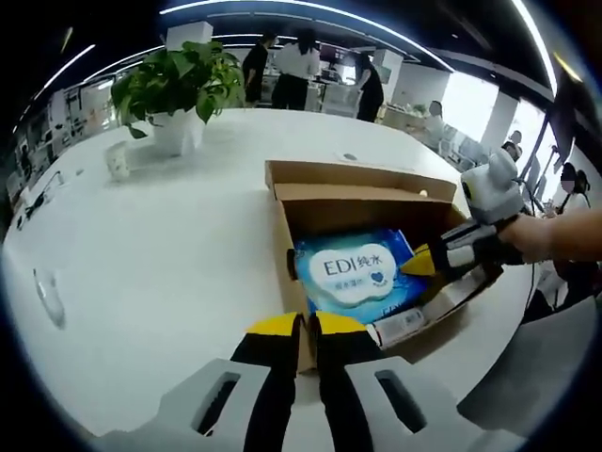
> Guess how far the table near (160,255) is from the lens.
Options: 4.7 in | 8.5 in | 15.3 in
8.5 in
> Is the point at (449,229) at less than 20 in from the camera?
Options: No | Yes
Yes
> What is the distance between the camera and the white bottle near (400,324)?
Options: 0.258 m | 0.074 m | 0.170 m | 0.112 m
0.170 m
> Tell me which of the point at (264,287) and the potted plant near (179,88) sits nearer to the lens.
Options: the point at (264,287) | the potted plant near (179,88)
the point at (264,287)
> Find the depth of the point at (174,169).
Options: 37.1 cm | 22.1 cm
37.1 cm
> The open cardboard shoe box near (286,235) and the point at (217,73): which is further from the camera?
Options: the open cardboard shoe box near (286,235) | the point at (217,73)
the point at (217,73)
